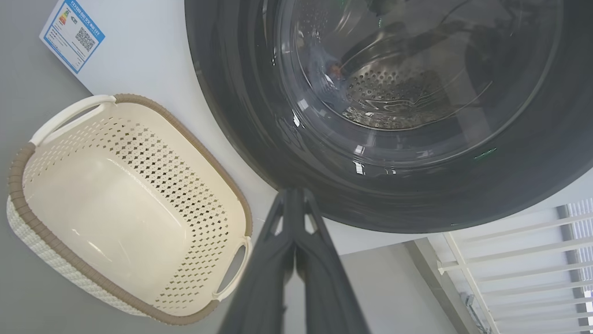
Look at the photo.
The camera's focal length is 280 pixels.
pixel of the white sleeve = White sleeve not visible
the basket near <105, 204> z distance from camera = 446 millimetres
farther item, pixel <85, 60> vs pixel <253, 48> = Pixel <85, 60>
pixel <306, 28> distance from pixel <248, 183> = 263 millimetres
